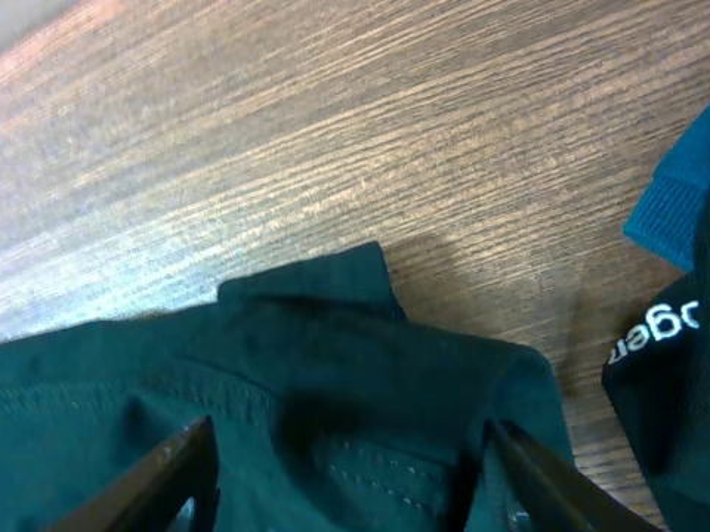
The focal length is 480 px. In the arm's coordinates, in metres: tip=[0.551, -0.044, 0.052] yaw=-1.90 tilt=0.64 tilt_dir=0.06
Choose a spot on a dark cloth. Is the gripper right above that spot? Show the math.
Dark cloth: pixel (351, 396)
Where the gripper would land: (360, 440)
Offset right in the picture ≈ -0.004 m
Offset up in the picture ≈ 0.008 m
Picture right, in the arm's axes = (cos(yaw), sin(yaw)) = (cos(-1.90), sin(-1.90)) = (-0.323, -0.946)
Picture up, in the arm's axes = (-sin(yaw), cos(yaw)) = (0.946, -0.323)
Move = offset right · picture right + offset up · picture up = -0.004 · (-0.323, -0.946) + 0.008 · (0.946, -0.323) = (0.009, 0.001) m
Target = tip + move = (0.551, -0.044) + (0.009, 0.001) = (0.560, -0.043) m
Length of the move = √(0.009² + 0.001²) = 0.009 m
Lined up (within 0.02 m)? 0.009 < 0.02, so yes
